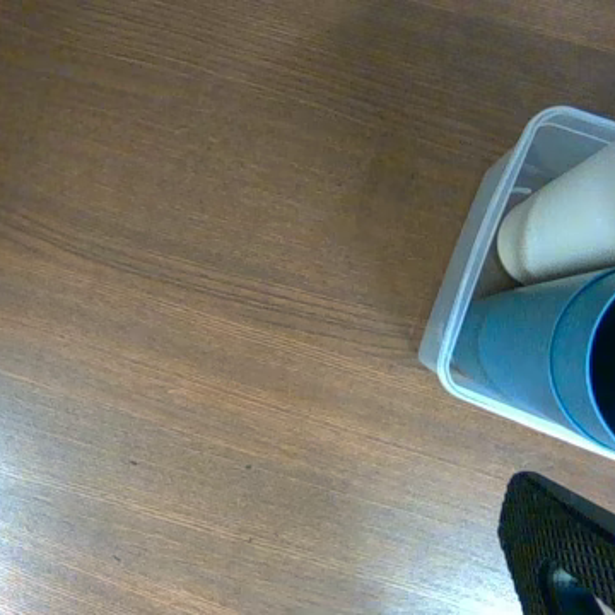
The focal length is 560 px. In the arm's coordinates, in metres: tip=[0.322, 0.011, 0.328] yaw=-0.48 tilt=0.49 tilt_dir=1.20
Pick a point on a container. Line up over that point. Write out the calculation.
Container: pixel (566, 134)
Spot straight below the gripper: (264, 365)
Offset right in the picture ≈ 0.181 m
Offset up in the picture ≈ 0.148 m
Picture right, in the arm's axes = (cos(yaw), sin(yaw)) = (cos(-0.48), sin(-0.48)) = (0.887, -0.462)
Picture up, in the arm's axes = (-sin(yaw), cos(yaw)) = (0.462, 0.887)
Move = offset right * picture right + offset up * picture up = 0.181 * (0.887, -0.462) + 0.148 * (0.462, 0.887) = (0.229, 0.048) m
Goal = tip + move = (0.322, 0.011) + (0.229, 0.048) = (0.551, 0.059) m
Distance to move = sqrt(0.229^2 + 0.048^2) = 0.234 m
Lined up already (within 0.02 m)? 0.234 >= 0.02, so no
